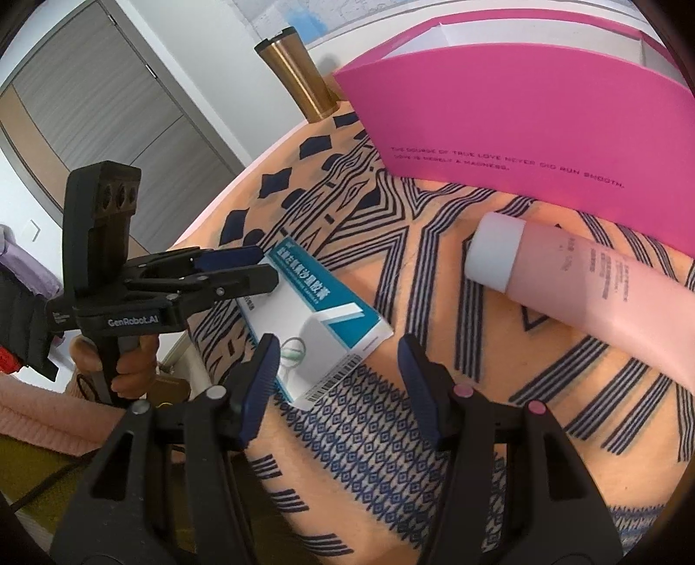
Measured from the camera, the closer of the spot at pixel 167,237 and the spot at pixel 347,170 is the spot at pixel 347,170.
Comparing the spot at pixel 206,301 with the spot at pixel 327,495, the nearer to the camera is the spot at pixel 327,495.
Of the two, the spot at pixel 436,92 and the spot at pixel 185,148, the one nearest the camera is the spot at pixel 436,92.
distance from the spot at pixel 416,180 to the spot at pixel 347,170 is roughly 8 cm
The spot at pixel 185,148 lies at a distance from the spot at pixel 167,237 of about 46 cm.
The spot at pixel 436,92 and the spot at pixel 327,495 sit about 23 cm from each other.
The distance from the camera to the spot at pixel 416,180 is 21 cm.
